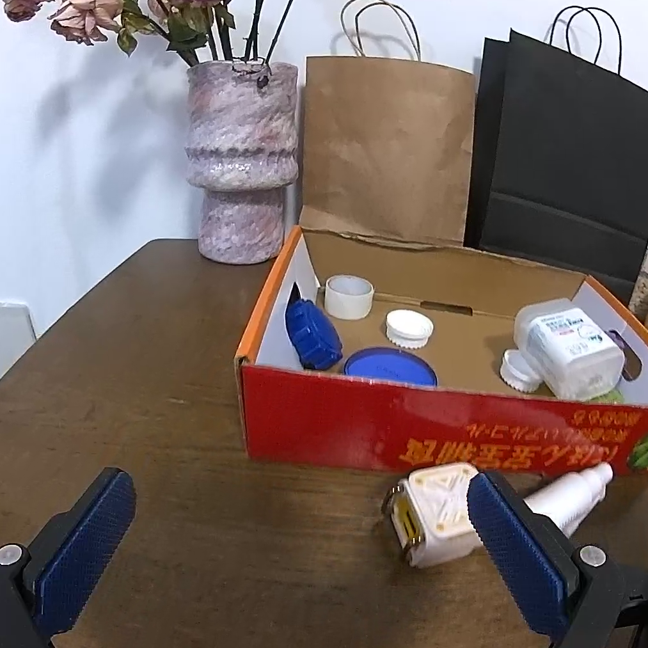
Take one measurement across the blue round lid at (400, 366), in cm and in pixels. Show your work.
Actual size: about 6.2 cm
Opposite edges: (348, 359), (433, 371)
Apparent size = sqrt((433 - 348)^2 + (371 - 359)^2) = 86 px
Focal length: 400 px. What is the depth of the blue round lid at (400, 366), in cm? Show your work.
Distance from the camera = focal length * actual size / apparent size = 400 * 6.2 / 86 = 28.8 cm
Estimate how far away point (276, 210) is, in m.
0.442
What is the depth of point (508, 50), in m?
0.275
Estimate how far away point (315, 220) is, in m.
0.462
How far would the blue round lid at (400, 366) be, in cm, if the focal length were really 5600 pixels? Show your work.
Distance from the camera = focal length * actual size / apparent size = 5600 * 6.2 / 86 = 403.7 cm
